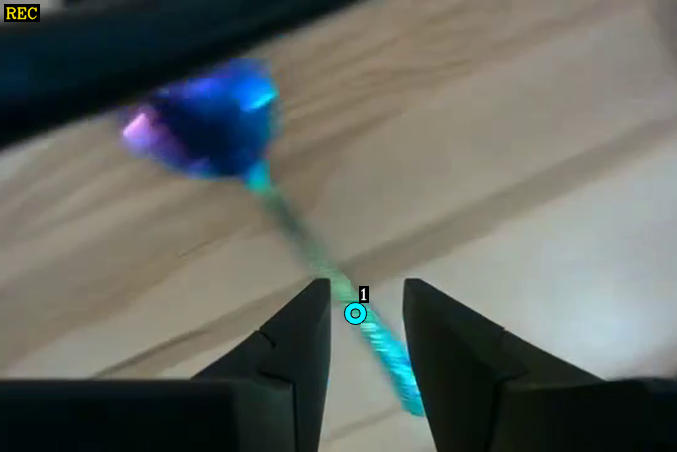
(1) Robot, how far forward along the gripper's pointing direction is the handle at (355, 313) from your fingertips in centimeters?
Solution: Approx. 7.6 centimeters.
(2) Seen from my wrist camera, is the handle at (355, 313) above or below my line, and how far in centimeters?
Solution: 5.1 centimeters down.
